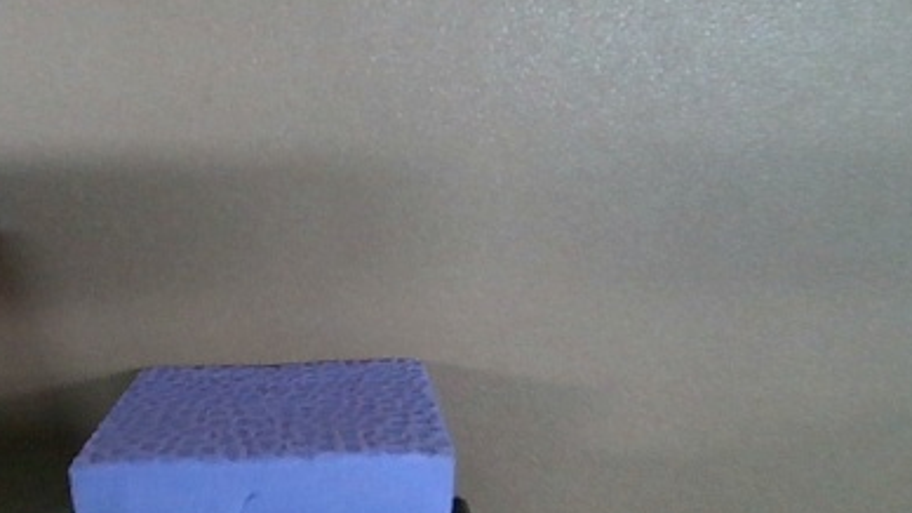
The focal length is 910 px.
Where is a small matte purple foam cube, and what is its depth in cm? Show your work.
Position in the image: (318, 457)
Edge pixels: (71, 468), (451, 455)
Span in pixels = √((451 − 71)² + (468 − 455)²) = 380 px
Actual span ≈ 5.7 cm
Depth = focal length × actual span ÷ span in pixels = 910 × 5.7 ÷ 380 = 13.7 cm
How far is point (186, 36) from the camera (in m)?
0.188
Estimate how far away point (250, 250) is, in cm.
19.3
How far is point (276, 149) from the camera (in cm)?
19.1
